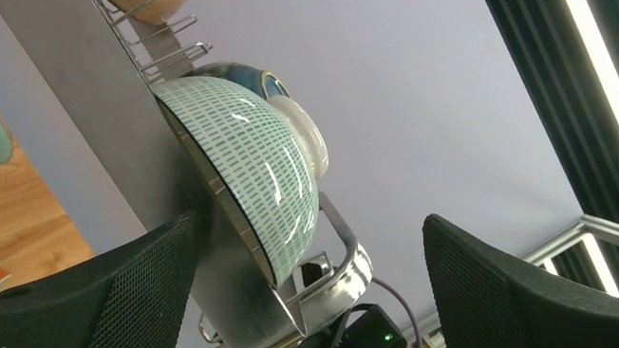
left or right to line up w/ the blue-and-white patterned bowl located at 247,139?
left
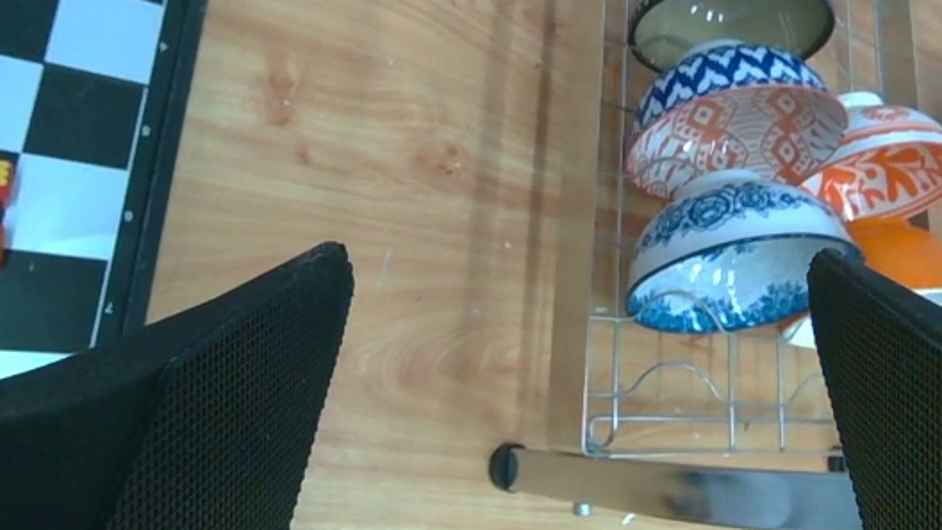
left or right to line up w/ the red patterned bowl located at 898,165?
right
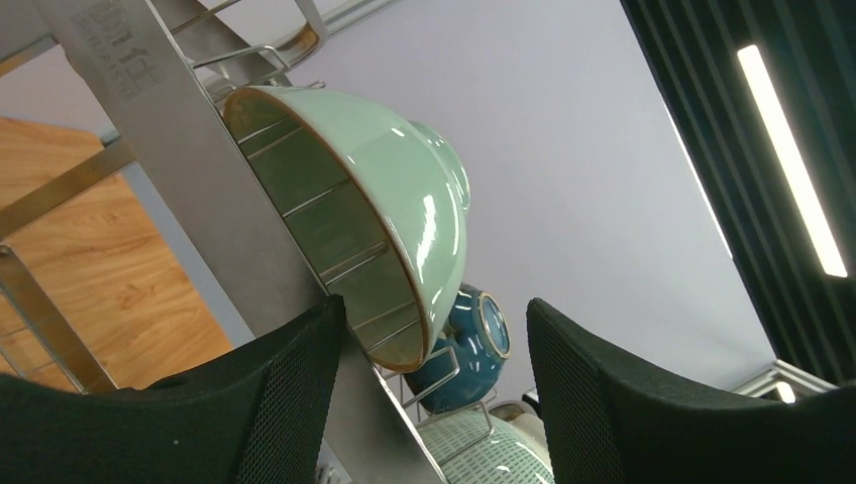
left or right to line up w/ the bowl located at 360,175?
left
